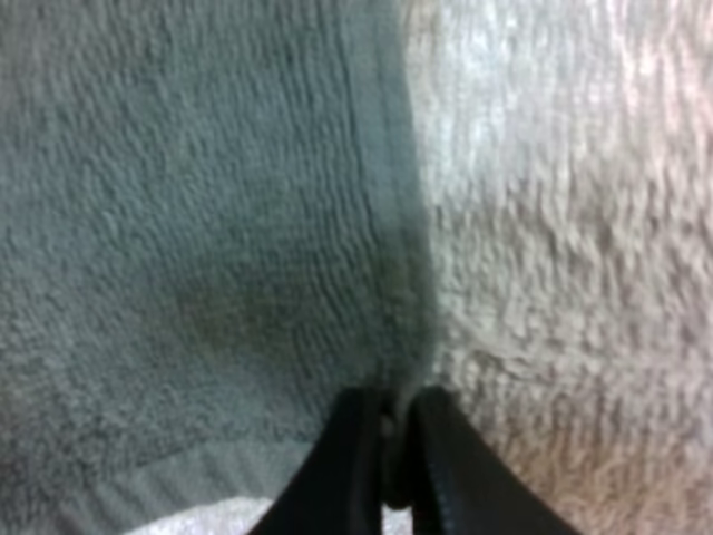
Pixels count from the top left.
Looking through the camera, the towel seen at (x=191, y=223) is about 4.8 inches away.
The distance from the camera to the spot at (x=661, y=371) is 4.5 inches.
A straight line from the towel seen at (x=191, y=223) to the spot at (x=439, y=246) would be 1.7 inches long.
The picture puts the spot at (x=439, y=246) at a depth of 4.6 inches.
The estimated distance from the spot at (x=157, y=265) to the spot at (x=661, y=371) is 3.5 inches.
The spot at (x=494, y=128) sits 4.3 inches from the camera.
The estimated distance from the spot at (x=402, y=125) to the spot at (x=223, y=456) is 2.8 inches.
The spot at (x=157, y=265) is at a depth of 4.9 inches.
